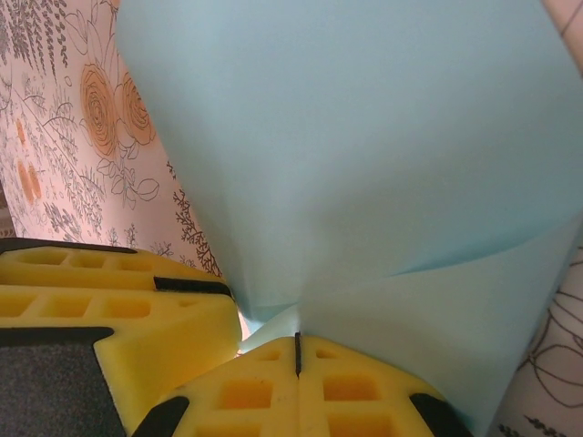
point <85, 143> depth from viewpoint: 17.7 cm
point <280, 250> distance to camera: 9.0 cm
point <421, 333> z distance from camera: 6.5 cm
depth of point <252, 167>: 8.9 cm
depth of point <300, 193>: 8.1 cm
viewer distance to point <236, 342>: 9.7 cm
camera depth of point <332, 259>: 7.9 cm
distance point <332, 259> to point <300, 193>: 1.6 cm
